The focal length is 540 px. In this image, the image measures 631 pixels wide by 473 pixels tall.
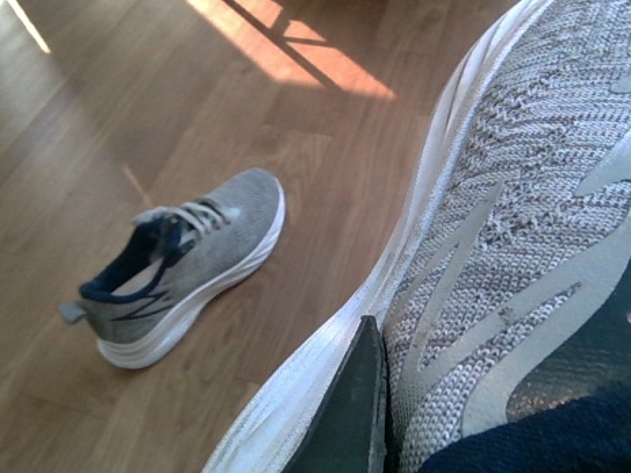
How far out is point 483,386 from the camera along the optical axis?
0.068 metres

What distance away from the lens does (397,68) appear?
0.764 m

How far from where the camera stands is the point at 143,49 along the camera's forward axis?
858mm

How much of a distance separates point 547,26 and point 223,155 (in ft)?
1.972

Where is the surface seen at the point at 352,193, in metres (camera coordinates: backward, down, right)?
(-0.642, -0.051, 0.045)

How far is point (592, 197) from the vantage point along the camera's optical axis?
82 mm

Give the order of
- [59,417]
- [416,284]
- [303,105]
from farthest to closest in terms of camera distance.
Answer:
[303,105]
[59,417]
[416,284]

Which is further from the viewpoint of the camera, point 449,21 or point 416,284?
point 449,21

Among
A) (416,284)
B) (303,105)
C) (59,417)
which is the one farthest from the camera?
(303,105)

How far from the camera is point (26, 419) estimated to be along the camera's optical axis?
550 mm

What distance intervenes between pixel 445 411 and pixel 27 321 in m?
0.635

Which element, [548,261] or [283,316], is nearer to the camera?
[548,261]

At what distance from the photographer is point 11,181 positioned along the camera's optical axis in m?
0.738

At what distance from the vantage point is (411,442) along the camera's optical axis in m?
0.071

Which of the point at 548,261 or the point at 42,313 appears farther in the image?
the point at 42,313

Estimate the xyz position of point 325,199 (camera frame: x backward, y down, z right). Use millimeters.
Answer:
(-640, -45, 13)

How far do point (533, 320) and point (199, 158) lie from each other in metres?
0.672

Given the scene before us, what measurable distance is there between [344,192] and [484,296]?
1.867 ft

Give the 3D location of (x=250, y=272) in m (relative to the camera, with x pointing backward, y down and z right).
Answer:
(-0.584, 0.038, -0.068)

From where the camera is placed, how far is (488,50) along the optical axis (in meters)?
0.159

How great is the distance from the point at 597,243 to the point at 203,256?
0.507 m

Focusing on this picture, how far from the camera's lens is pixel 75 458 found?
522 millimetres

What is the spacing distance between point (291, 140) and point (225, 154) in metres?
0.088
